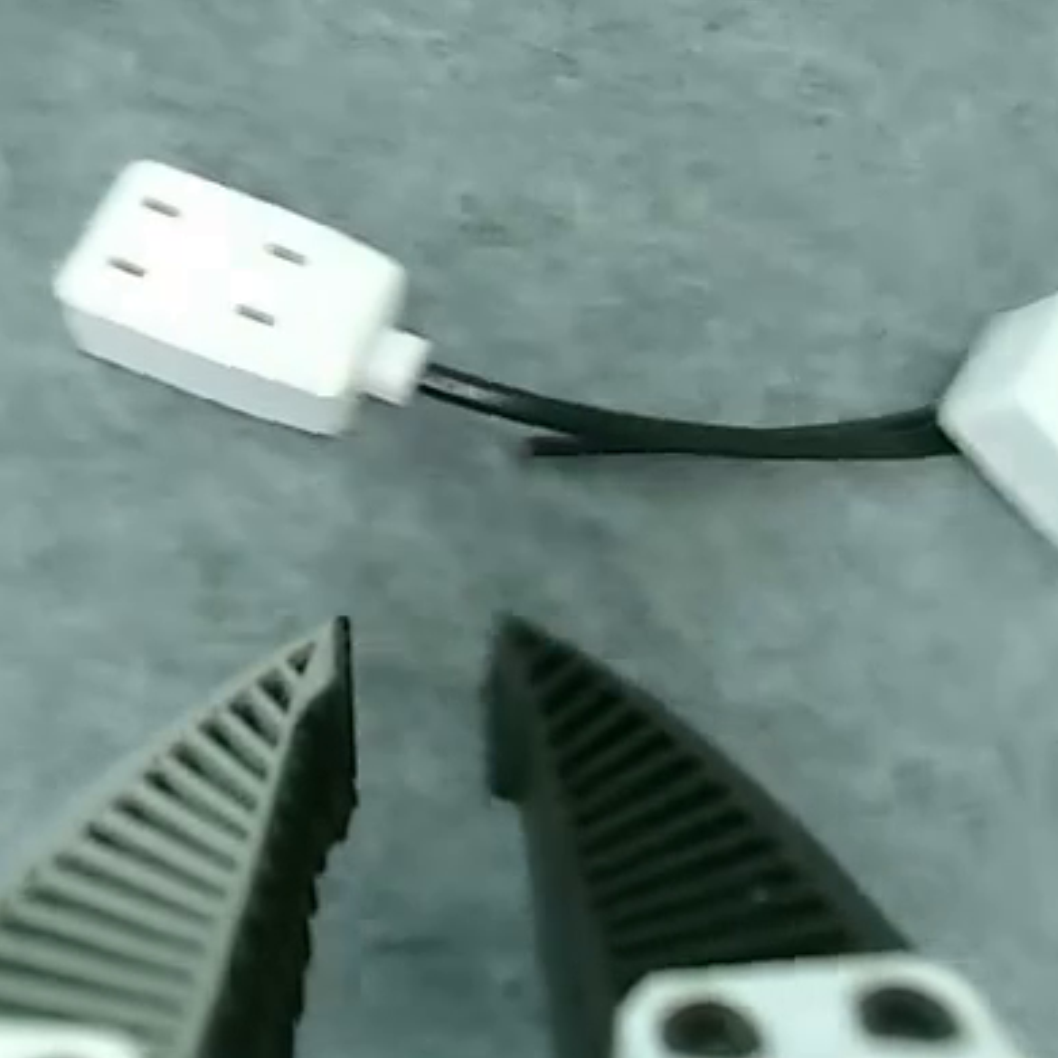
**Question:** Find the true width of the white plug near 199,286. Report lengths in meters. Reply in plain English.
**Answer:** About 0.03 m, judging by the image.

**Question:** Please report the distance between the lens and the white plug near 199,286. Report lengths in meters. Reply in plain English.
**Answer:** The camera is 0.19 m from the white plug near 199,286.

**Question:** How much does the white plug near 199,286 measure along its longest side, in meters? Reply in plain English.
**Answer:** 0.06 m end to end.

